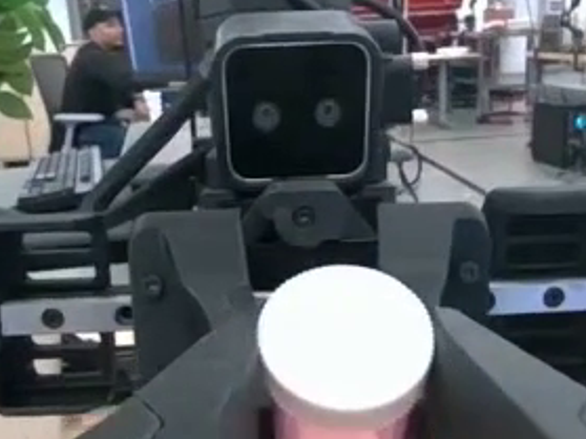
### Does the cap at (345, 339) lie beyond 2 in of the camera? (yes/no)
Yes

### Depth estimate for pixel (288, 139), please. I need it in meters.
Pixel (288, 139) sits about 0.205 m away.

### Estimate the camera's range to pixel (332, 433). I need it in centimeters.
It's 10.0 cm away.

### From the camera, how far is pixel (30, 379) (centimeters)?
Somewhere near 19.7 cm.

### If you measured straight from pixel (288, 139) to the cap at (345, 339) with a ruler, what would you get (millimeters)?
Roughly 112 mm in a straight line.

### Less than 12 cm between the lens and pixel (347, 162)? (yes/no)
No

